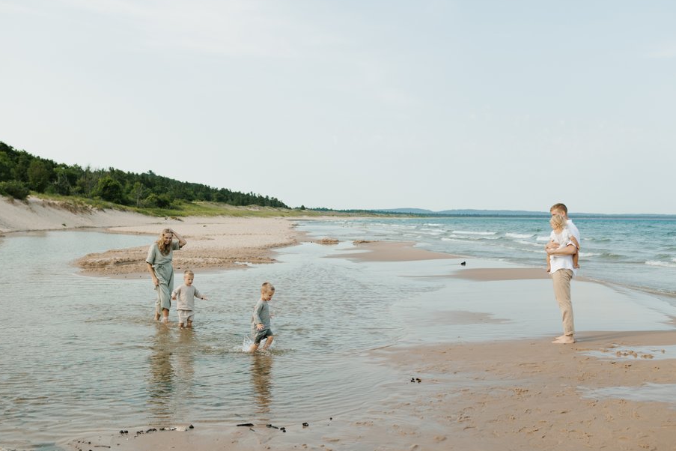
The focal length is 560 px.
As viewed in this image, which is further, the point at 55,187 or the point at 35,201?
the point at 55,187

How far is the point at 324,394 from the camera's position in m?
6.59

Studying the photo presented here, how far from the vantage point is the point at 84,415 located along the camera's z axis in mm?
5649

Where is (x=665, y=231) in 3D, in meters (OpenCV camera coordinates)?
(42.88, 0.85, 74.54)

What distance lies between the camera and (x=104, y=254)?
2418cm

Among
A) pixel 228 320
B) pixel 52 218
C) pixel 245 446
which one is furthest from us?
pixel 52 218

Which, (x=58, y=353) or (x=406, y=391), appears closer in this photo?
(x=406, y=391)

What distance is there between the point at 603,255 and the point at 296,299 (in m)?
24.8

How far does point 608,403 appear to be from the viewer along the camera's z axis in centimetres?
610

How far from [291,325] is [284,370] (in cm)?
326

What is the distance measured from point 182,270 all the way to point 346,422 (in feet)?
52.7

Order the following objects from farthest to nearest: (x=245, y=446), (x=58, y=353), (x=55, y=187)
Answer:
(x=55, y=187)
(x=58, y=353)
(x=245, y=446)

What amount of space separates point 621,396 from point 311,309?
750 cm

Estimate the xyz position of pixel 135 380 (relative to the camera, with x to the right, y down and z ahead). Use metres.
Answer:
(-2.51, 1.92, 6.95)

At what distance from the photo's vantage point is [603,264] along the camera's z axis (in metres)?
27.1

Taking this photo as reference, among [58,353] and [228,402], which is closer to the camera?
[228,402]

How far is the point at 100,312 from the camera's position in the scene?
38.6 ft

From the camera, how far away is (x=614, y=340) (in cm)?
956

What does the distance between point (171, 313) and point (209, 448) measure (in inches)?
307

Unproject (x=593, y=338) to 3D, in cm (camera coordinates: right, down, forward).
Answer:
(438, 193, 975)

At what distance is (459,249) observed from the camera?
37.8 meters

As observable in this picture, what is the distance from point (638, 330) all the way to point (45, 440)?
32.0ft

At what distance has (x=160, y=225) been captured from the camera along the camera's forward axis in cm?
6983
